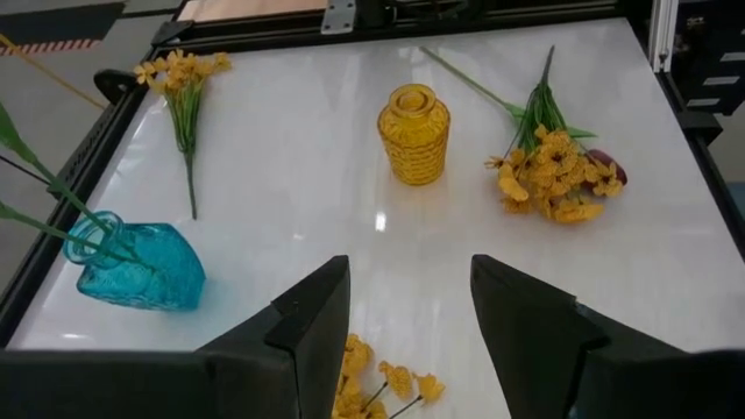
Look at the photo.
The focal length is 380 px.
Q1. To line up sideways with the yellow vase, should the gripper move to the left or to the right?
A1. right

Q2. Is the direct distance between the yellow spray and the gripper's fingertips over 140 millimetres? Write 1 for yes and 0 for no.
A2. 1

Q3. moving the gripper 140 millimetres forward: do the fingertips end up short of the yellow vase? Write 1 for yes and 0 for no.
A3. 1

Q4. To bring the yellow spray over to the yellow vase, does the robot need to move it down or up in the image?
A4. up

